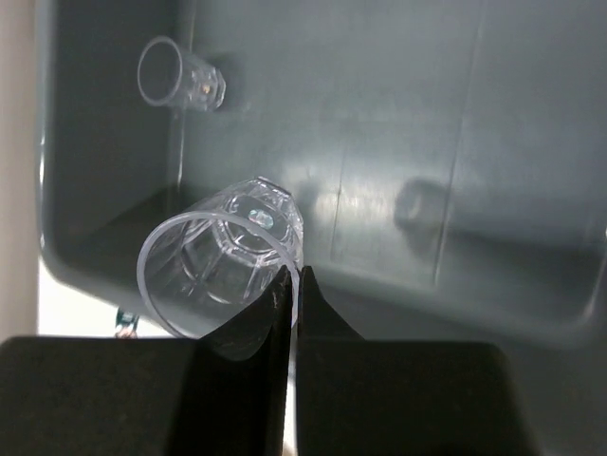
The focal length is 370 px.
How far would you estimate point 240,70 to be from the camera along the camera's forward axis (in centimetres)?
40.3

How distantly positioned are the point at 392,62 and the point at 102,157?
0.999ft

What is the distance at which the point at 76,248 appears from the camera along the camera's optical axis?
0.369 meters

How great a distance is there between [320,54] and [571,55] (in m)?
0.206

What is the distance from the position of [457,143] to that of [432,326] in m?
0.149

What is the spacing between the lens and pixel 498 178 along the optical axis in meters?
0.293

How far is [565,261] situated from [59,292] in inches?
27.72

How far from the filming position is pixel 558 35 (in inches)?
10.54

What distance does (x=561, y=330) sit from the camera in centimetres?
27.6

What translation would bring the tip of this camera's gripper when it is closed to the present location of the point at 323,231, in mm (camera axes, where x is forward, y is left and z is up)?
(219, -18, 13)

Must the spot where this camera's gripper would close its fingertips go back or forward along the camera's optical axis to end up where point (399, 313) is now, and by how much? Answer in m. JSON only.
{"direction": "forward", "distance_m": 0.161}

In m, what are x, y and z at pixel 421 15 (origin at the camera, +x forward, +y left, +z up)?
(0.312, -0.093, 0.177)

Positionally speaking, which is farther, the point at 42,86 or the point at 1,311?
the point at 1,311

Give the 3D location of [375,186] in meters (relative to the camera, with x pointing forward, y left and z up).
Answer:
(0.341, -0.058, 0.035)

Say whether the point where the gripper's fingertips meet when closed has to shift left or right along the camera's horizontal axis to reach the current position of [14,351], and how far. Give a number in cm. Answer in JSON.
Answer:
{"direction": "left", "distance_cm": 2.1}

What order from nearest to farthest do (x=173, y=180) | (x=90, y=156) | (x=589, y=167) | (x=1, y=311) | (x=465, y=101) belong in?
(x=589, y=167), (x=465, y=101), (x=90, y=156), (x=173, y=180), (x=1, y=311)

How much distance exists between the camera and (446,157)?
311 millimetres

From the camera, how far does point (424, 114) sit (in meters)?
0.316

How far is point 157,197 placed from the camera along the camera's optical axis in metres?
0.449

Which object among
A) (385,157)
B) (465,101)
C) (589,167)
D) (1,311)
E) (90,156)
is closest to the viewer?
(589,167)

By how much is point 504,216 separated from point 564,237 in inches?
1.73

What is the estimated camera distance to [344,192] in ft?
1.165

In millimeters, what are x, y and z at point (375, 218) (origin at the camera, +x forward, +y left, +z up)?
(343, -58, 6)

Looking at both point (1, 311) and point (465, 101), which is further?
point (1, 311)

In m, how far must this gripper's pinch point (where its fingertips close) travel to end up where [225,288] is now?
0.053

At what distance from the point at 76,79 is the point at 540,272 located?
44.5 cm
